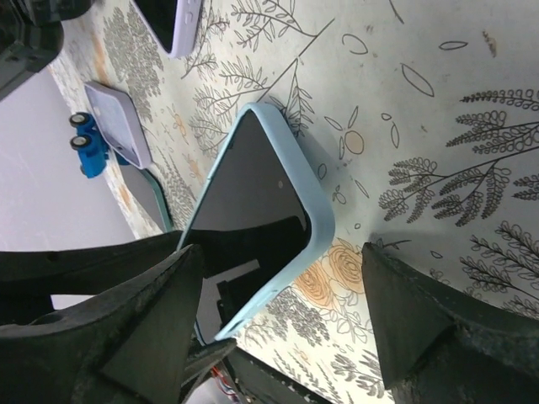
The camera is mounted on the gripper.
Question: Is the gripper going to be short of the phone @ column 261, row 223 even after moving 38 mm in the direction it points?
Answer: nope

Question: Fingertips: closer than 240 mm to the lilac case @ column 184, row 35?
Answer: yep

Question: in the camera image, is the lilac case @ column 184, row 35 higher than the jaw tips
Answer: yep

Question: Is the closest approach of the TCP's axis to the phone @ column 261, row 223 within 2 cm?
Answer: yep

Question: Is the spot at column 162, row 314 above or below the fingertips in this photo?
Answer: below

